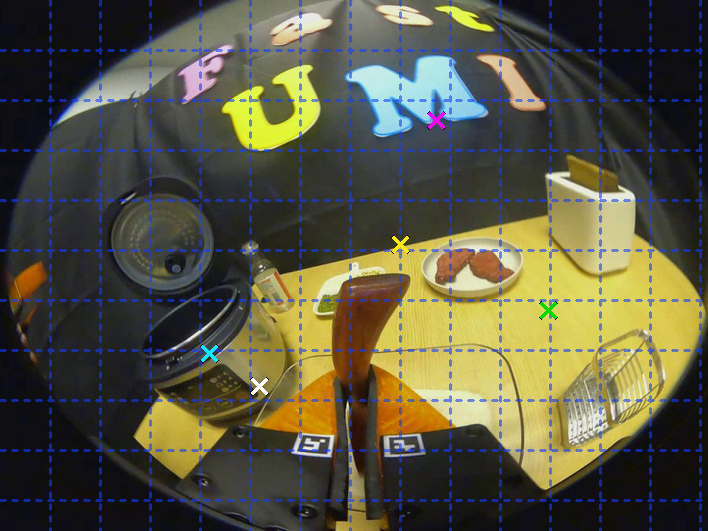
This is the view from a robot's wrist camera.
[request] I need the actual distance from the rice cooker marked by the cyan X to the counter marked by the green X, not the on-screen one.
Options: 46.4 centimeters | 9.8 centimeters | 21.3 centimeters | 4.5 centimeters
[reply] 46.4 centimeters
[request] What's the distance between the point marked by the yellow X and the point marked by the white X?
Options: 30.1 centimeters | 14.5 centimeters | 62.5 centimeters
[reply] 62.5 centimeters
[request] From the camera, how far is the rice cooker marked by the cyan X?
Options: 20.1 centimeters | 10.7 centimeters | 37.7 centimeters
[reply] 20.1 centimeters
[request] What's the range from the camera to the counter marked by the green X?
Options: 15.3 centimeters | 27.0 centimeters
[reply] 27.0 centimeters
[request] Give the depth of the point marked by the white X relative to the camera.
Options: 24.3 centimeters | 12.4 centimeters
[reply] 24.3 centimeters
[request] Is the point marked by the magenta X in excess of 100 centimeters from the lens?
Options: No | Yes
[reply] No
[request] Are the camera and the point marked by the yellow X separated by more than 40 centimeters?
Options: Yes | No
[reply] Yes
